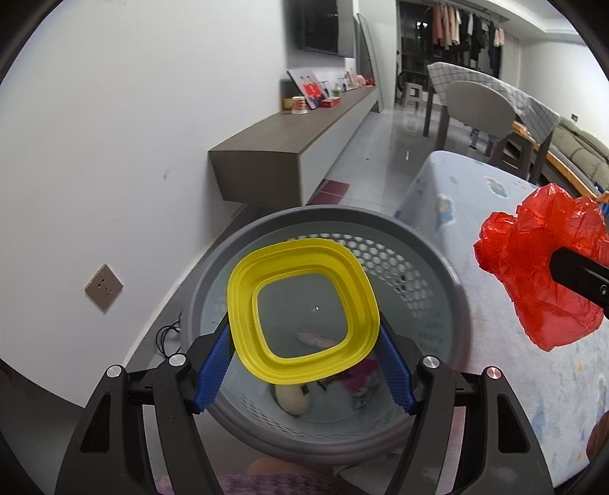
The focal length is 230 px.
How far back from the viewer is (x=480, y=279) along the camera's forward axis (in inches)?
8.38

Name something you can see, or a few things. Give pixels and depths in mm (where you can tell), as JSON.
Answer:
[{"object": "yellow square plastic ring", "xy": [263, 304]}, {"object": "wall shelf", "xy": [289, 140], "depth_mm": 664}, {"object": "wall socket", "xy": [103, 287]}, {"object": "grey perforated trash basket", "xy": [434, 259], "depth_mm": 215}]

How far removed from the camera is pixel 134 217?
1.551 feet

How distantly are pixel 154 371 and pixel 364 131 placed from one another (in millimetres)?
2290

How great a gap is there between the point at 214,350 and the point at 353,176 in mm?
1303

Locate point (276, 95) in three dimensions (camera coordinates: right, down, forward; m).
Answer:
(-0.138, -0.760, 0.920)

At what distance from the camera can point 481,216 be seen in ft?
0.961

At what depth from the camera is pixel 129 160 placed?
41.2 cm

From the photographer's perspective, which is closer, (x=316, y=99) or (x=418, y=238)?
(x=418, y=238)

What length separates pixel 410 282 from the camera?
10.23 inches

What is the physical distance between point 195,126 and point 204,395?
740 mm

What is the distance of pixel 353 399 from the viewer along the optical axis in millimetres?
337

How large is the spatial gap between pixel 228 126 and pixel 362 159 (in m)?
1.000

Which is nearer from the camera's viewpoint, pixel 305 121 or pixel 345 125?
pixel 305 121

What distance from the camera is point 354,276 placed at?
0.122 meters

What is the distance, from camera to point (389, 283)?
29.7cm

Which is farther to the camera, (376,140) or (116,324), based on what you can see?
(376,140)

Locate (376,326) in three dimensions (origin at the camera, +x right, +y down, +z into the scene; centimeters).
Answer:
(3.4, 3.4, 10.3)
